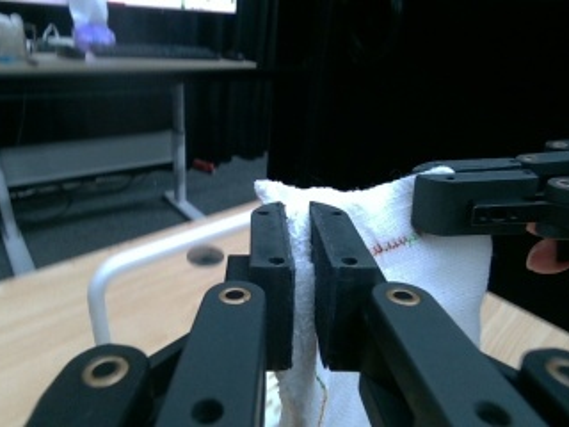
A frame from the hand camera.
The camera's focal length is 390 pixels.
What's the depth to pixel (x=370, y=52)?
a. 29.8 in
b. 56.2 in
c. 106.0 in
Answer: b
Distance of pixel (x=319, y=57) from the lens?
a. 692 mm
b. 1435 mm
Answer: b
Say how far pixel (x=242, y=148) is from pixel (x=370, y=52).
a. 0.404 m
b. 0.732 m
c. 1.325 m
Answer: c
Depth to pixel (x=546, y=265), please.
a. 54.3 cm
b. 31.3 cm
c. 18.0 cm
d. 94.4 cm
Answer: c
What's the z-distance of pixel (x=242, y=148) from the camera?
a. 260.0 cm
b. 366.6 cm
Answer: a
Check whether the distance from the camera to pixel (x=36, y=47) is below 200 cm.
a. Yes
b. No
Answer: a
